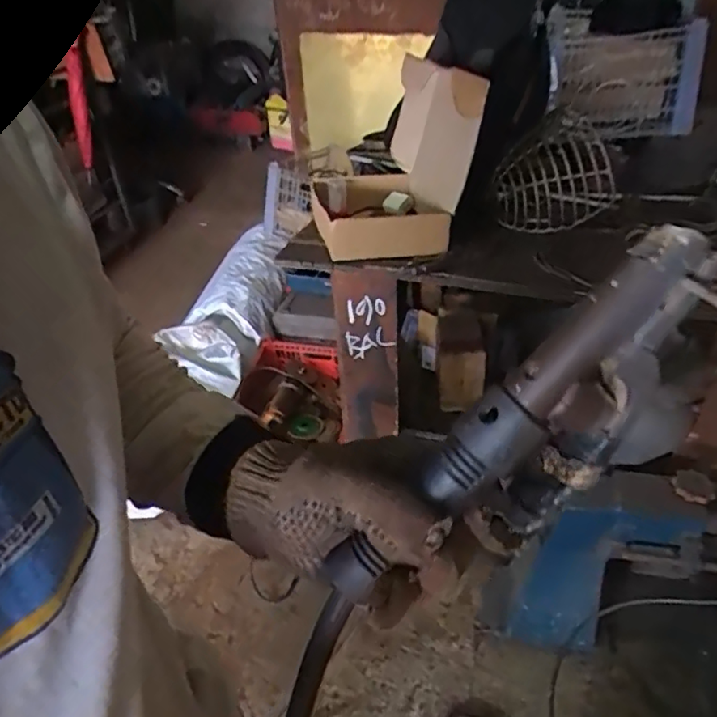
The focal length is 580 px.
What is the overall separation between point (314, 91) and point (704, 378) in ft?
4.848

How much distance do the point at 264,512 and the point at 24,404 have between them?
0.456 ft

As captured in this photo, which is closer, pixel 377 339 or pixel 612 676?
pixel 377 339

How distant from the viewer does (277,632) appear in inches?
51.44

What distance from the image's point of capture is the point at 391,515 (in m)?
0.260

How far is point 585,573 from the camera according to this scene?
1.110 m

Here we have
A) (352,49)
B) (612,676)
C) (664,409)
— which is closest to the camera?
(664,409)

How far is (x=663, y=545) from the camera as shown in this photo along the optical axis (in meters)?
1.026

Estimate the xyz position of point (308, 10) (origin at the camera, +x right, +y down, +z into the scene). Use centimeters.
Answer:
(-14.5, -101.0, 168.2)

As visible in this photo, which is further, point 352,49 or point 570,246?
point 352,49

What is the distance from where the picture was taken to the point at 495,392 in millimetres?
269

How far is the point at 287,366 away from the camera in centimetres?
160.5

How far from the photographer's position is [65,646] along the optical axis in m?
0.223

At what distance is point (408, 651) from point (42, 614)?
3.891 feet

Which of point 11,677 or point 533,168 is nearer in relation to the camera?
point 11,677

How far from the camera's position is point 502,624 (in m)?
1.237

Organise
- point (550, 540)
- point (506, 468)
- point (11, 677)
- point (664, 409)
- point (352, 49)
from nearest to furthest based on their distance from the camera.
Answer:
point (11, 677) → point (506, 468) → point (664, 409) → point (550, 540) → point (352, 49)

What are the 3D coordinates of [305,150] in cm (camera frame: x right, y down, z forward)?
(-18.5, -72.6, 202.4)

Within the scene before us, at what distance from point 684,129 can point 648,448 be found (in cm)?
60.3

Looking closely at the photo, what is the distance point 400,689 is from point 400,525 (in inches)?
43.81

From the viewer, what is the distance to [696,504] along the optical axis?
3.158 feet

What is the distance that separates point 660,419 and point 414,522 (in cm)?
91.2

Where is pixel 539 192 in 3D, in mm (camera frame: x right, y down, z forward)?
(331, -304, 1058)
